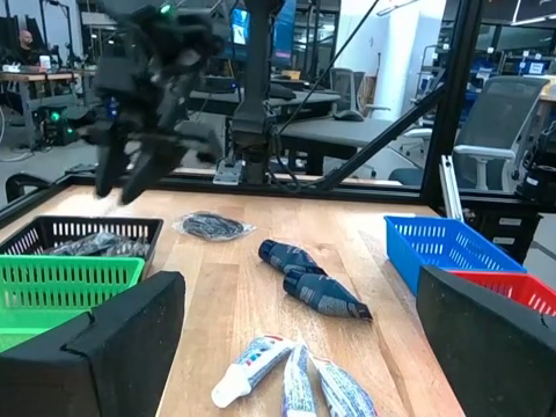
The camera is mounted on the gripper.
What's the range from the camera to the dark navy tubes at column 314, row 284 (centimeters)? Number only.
40.2
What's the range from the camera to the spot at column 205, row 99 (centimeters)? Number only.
126.6
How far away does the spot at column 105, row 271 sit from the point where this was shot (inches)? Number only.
13.8
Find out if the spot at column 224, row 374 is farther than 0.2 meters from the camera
Yes
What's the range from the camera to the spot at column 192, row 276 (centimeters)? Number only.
44.4
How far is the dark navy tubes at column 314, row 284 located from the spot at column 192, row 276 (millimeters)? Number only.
147
